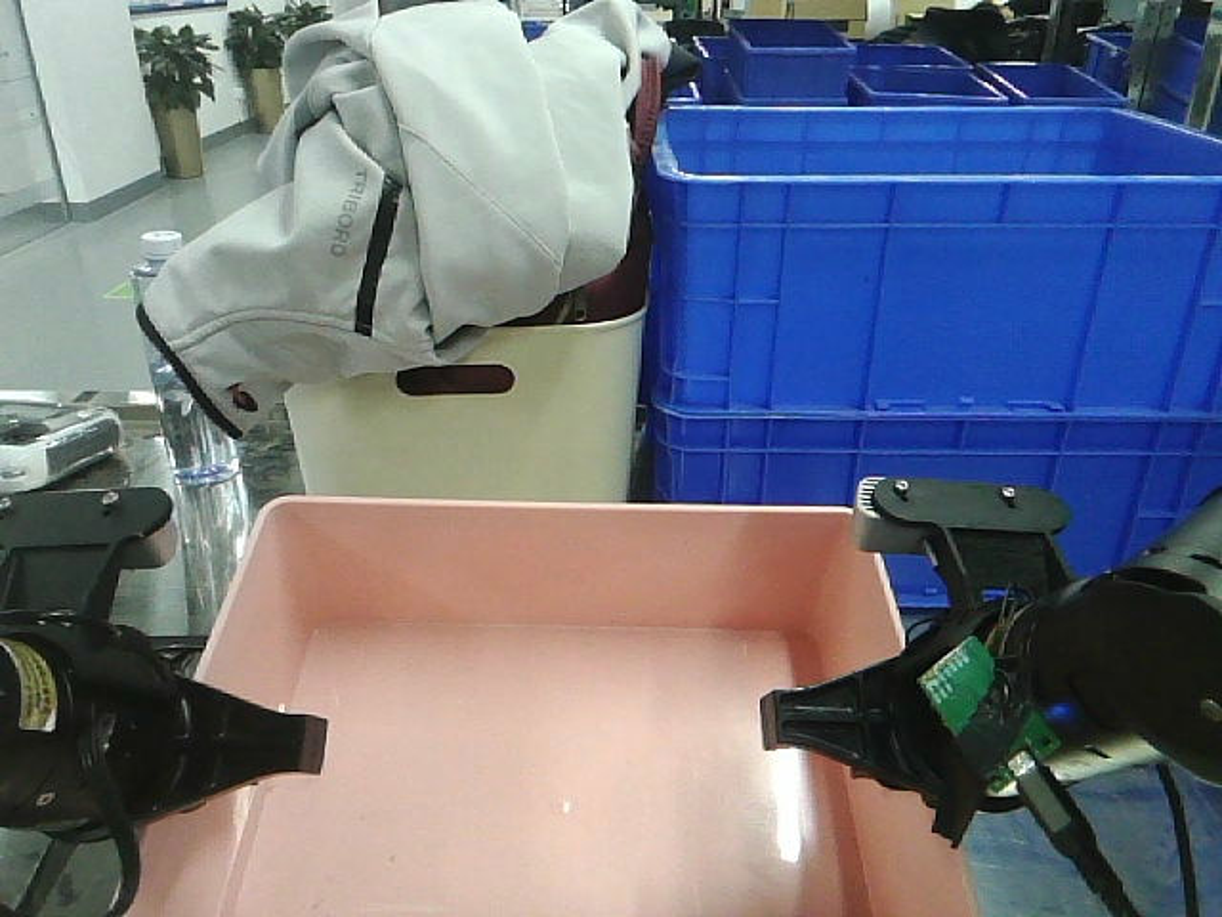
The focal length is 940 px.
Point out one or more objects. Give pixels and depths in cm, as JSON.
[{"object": "silver handheld device", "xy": [41, 442], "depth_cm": 83.8}, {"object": "clear water bottle", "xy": [195, 434], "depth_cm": 87.4}, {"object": "grey jacket", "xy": [434, 174], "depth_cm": 48.2}, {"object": "dark red garment", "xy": [623, 295], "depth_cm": 63.8}]
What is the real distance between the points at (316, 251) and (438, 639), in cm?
22.9
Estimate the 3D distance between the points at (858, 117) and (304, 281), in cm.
57.2
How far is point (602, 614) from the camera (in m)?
0.56
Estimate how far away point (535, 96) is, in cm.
53.3
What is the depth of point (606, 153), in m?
0.56
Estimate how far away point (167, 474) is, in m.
0.92
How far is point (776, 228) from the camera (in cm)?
58.9
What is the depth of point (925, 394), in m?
0.64
